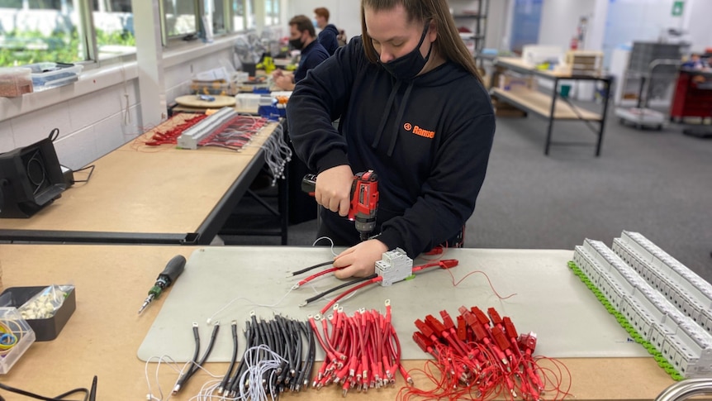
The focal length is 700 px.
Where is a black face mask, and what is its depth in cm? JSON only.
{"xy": [409, 61], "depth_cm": 186.3}
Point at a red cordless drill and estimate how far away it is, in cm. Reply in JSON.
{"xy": [358, 200], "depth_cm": 178.1}
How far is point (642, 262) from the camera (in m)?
1.711
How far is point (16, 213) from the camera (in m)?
2.032
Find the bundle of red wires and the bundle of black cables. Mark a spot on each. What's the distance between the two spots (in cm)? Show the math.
Bundle of red wires: pixel (358, 350), depth ≈ 144.5 cm
Bundle of black cables: pixel (281, 346), depth ≈ 144.3 cm
Offset in the image plane ≈ 15.9 cm
Depth offset = 144.5 - 144.3 = 0.2 cm
Distance = √(offset in the image plane² + depth offset²) = √(15.9² + 0.2²) = 15.9 cm
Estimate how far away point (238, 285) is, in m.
1.683
